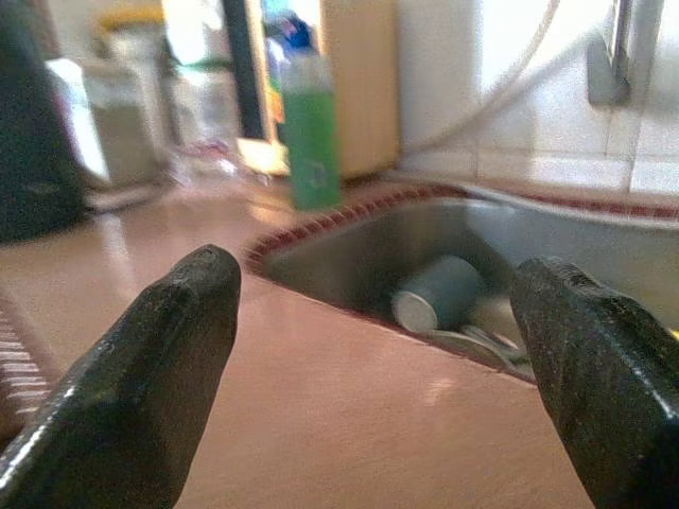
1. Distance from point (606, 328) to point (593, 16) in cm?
53.4 centimeters
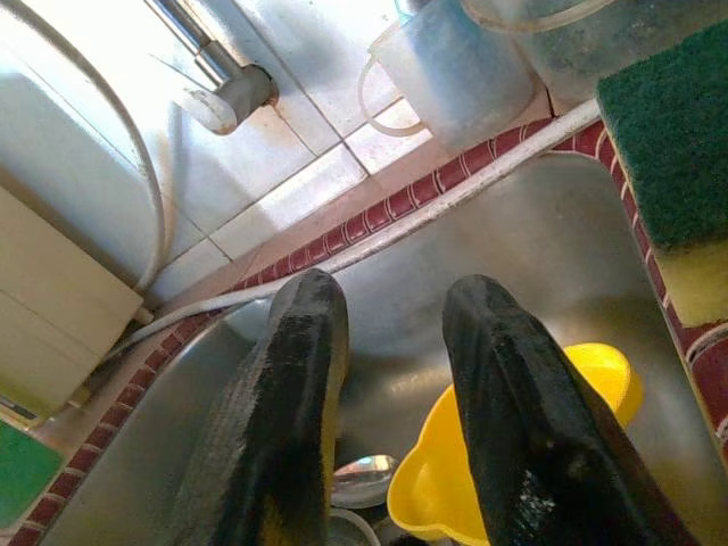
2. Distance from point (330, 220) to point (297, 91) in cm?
10.0 centimeters
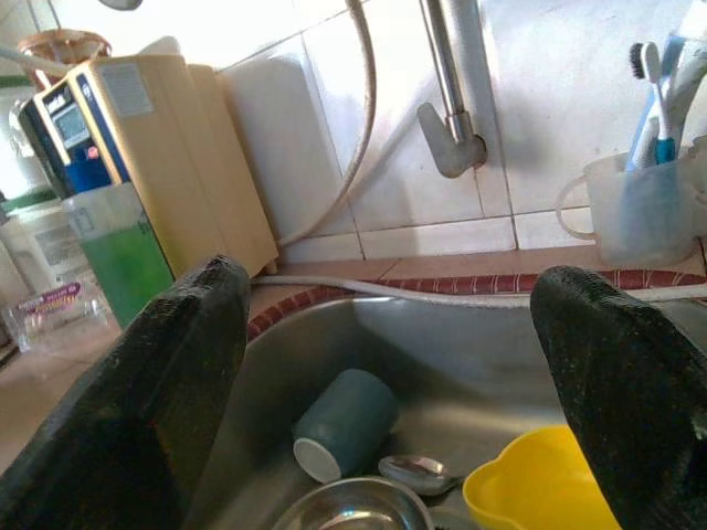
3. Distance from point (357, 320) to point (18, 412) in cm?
33.4 centimeters
